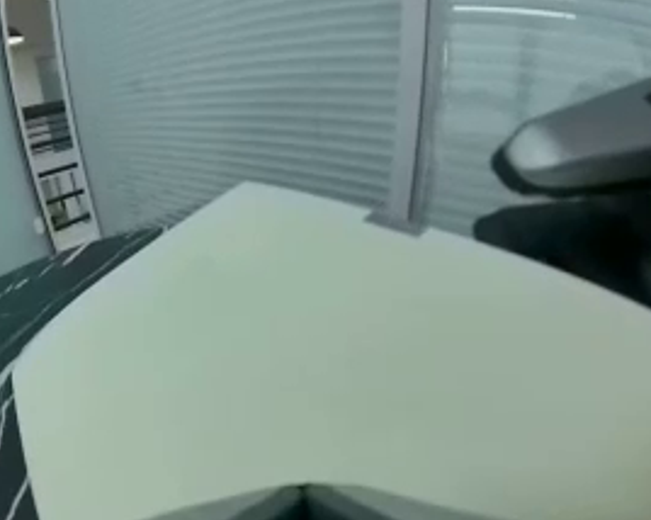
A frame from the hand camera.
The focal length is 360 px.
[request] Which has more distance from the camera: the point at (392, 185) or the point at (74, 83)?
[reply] The point at (74, 83).
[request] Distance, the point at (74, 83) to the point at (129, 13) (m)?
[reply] 0.398 metres.
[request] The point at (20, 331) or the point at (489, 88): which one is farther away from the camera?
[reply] The point at (489, 88).
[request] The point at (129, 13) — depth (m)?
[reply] 0.699 metres.
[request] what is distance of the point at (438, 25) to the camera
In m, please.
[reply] 0.422 metres.
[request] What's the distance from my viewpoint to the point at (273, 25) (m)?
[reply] 0.544 metres.
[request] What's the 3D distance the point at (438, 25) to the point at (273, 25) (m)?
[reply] 0.265 metres.
